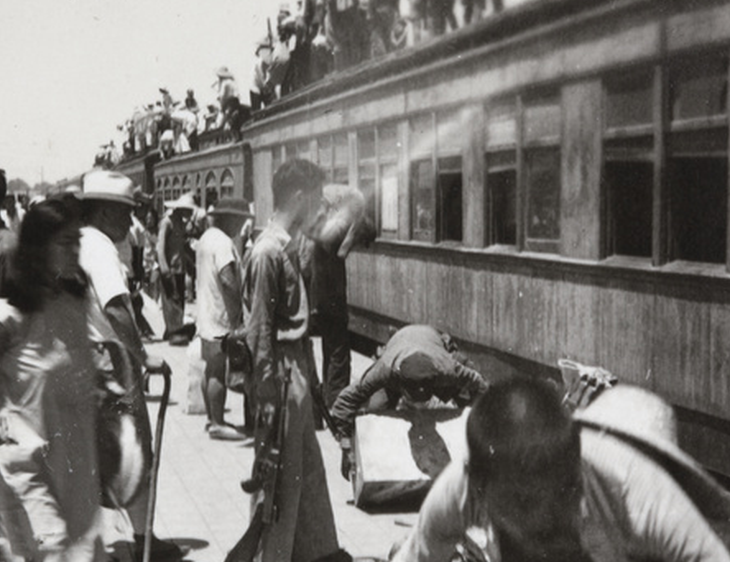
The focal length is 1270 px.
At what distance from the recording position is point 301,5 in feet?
60.5

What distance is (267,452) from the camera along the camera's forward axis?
17.7 ft

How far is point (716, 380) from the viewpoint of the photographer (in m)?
6.74

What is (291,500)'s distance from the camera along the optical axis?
5.37 meters

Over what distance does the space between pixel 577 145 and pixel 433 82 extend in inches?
133

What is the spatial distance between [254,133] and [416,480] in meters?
14.3

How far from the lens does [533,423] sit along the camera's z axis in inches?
85.2

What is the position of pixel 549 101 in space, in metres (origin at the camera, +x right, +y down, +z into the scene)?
(1.31, -1.28, 9.12)

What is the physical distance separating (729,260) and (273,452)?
281 centimetres

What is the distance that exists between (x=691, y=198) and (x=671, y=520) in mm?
5282

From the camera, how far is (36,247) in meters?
4.19

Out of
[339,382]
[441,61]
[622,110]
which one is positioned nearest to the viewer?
[622,110]

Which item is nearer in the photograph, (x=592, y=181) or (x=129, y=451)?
(x=129, y=451)

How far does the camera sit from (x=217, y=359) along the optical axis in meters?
8.81

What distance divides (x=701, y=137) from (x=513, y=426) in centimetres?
527

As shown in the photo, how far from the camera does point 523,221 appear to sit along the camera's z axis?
967cm

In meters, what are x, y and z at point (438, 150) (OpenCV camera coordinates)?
(0.67, -1.21, 11.80)

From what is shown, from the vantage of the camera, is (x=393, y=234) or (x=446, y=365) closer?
(x=446, y=365)

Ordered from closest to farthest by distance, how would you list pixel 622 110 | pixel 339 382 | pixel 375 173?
pixel 622 110
pixel 339 382
pixel 375 173

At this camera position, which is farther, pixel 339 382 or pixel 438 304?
pixel 438 304

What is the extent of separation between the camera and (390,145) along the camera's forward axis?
43.2 feet

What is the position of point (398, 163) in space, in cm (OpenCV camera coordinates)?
(34, -120, 1300)

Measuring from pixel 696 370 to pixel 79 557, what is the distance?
4006 millimetres
